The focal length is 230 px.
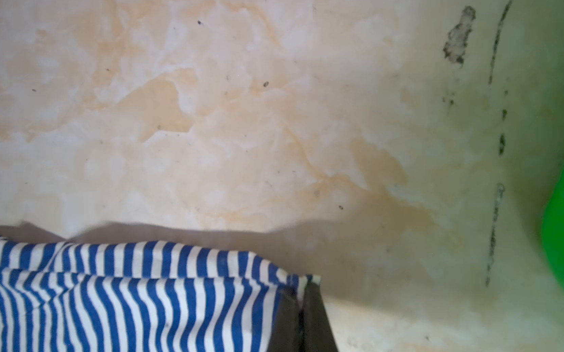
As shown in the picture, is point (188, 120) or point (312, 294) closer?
point (312, 294)

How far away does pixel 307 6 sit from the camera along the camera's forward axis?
0.10 m

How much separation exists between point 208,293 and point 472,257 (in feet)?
0.40

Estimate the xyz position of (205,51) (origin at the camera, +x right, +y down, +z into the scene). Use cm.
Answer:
(-3.7, -5.7, 11.5)

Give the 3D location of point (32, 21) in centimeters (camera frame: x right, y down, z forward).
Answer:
(-13.5, -7.9, 13.5)

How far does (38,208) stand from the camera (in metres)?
0.14

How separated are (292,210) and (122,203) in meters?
0.09

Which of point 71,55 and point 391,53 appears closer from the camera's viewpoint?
point 391,53

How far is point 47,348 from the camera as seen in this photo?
0.471 ft

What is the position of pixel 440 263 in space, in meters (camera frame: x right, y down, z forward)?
(0.070, 0.036, 0.096)

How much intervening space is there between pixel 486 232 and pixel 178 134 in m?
0.15

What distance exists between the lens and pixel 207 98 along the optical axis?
11.6cm

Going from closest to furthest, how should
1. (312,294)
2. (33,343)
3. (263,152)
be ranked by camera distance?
(312,294) → (263,152) → (33,343)

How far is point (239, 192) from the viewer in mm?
115

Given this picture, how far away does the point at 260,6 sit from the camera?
0.354 feet

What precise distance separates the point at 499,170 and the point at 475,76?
0.04m

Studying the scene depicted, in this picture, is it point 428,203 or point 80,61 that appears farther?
point 80,61

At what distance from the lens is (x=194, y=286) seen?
0.12 meters

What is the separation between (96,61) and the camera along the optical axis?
12.8cm

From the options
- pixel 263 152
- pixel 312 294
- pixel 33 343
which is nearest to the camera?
pixel 312 294

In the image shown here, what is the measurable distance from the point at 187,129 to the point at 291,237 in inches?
2.84

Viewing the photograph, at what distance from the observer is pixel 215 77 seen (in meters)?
0.11
